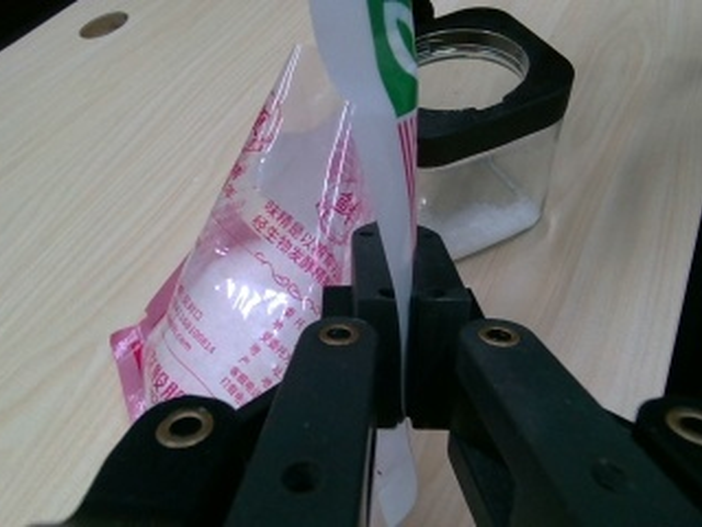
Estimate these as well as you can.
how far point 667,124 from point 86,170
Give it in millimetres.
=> 367
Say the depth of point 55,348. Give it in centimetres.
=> 24
